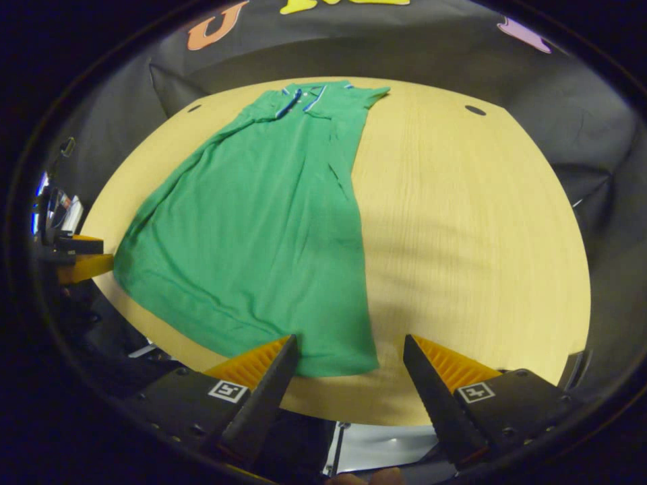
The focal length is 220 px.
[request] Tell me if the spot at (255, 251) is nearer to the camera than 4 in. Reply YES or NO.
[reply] NO.
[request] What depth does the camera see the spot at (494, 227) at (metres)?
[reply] 0.178 m.
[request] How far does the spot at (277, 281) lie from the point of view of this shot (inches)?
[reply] 7.0 in.
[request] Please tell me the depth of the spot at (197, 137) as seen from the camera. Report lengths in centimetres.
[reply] 34.8 cm.
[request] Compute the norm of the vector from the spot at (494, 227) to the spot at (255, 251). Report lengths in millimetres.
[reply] 248 mm.
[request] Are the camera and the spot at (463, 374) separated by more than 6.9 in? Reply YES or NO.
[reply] NO.
